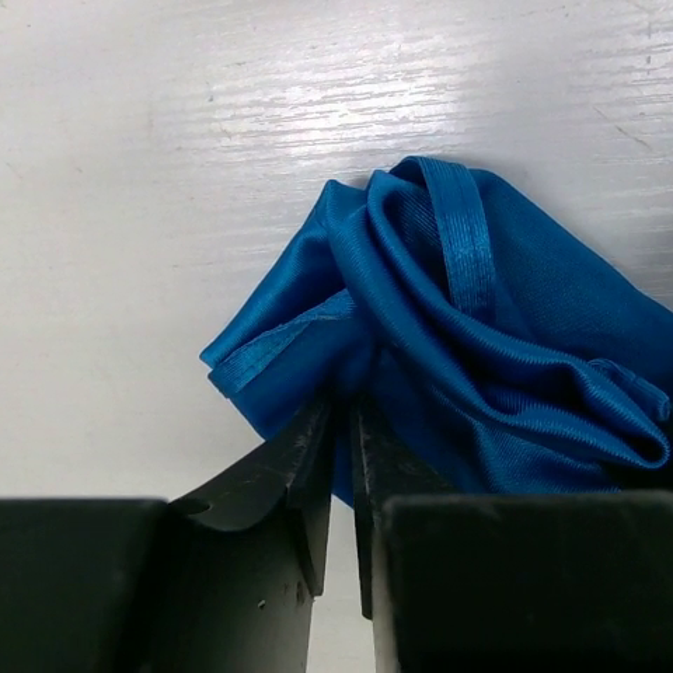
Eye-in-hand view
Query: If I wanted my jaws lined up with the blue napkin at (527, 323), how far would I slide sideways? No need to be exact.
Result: 4 cm right
